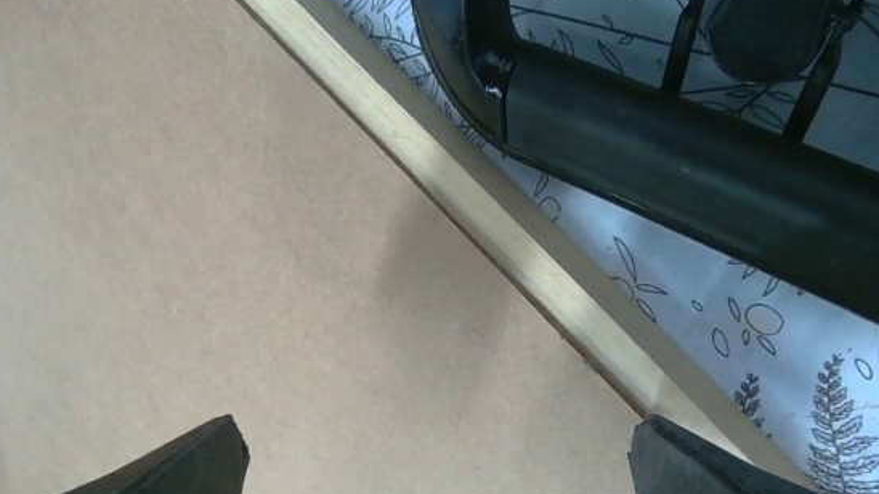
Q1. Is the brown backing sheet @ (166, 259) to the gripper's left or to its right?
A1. Left.

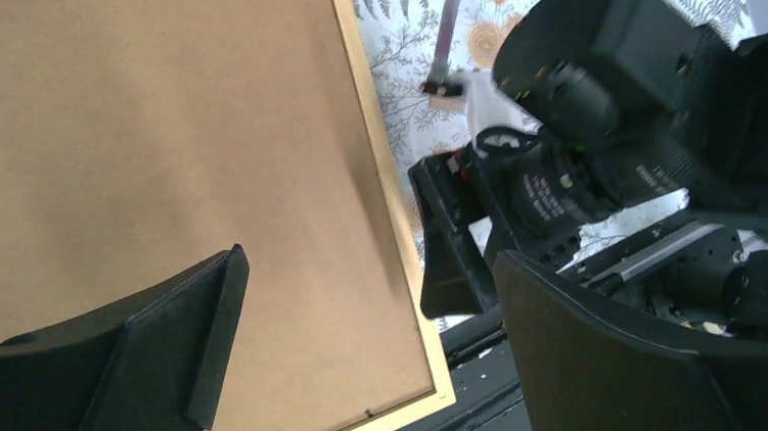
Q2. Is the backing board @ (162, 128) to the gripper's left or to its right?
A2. Left.

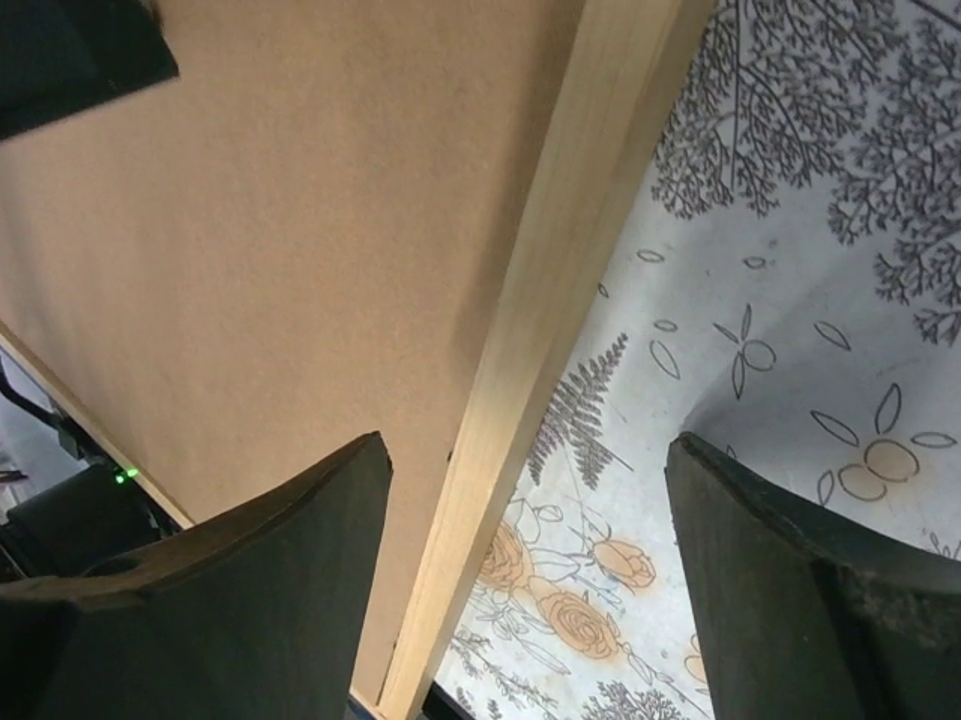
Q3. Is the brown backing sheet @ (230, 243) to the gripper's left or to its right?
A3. Left.

